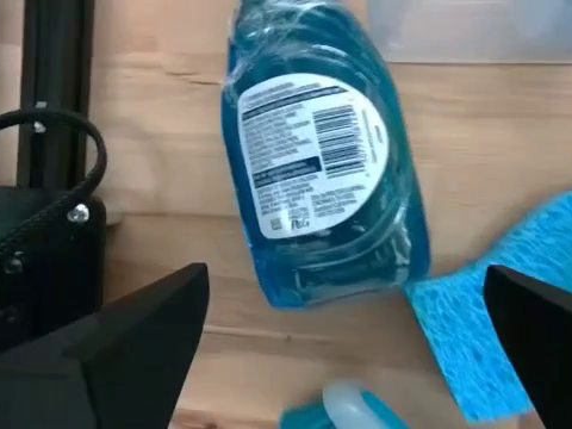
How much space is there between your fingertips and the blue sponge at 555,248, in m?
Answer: 0.100
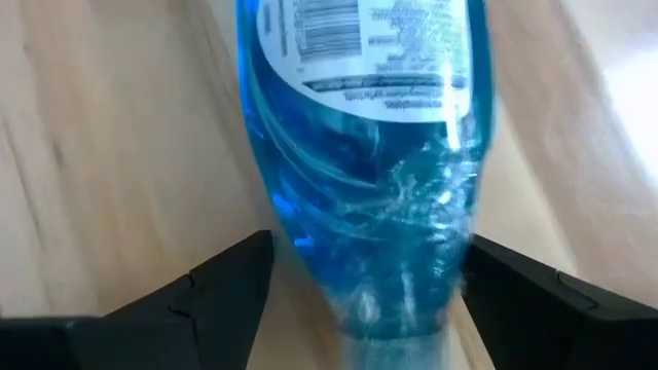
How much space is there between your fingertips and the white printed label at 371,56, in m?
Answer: 0.058
